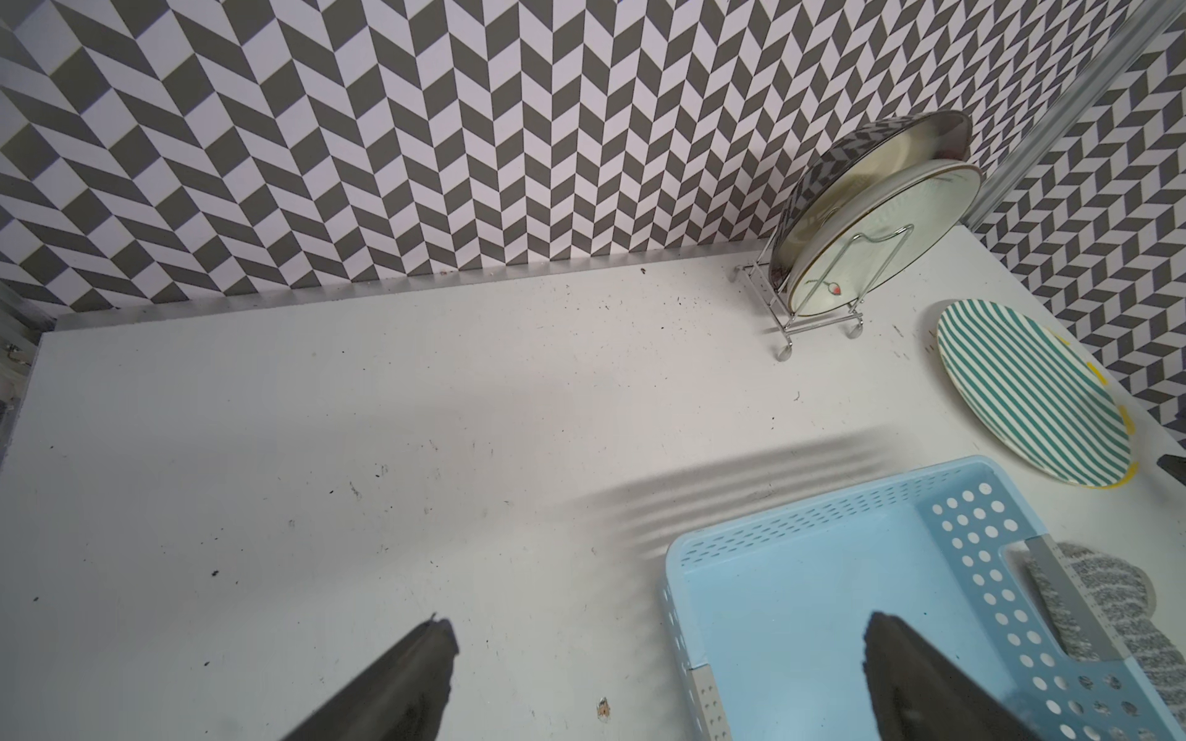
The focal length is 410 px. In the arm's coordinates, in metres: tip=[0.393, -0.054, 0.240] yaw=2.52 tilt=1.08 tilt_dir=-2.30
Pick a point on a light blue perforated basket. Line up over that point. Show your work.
Light blue perforated basket: pixel (802, 507)
Spot straight below the gripper: (559, 673)
Offset right in the picture ~ 0.151 m
Offset up in the picture ~ 0.088 m
Picture right, in the arm's axes = (cos(yaw), sin(yaw)) = (cos(2.52), sin(2.52)) = (-0.813, 0.582)
Picture up, in the arm's axes = (-sin(yaw), cos(yaw)) = (-0.582, -0.813)
Move = offset right * picture right + offset up * picture up = 0.151 * (-0.813, 0.582) + 0.088 * (-0.582, -0.813) = (-0.174, 0.016) m
Target = tip + move = (0.393, -0.054) + (-0.174, 0.016) = (0.219, -0.038) m
Distance to move = sqrt((-0.174)**2 + 0.016**2) = 0.175 m
Lined up already (within 0.02 m)? 0.175 >= 0.02, so no
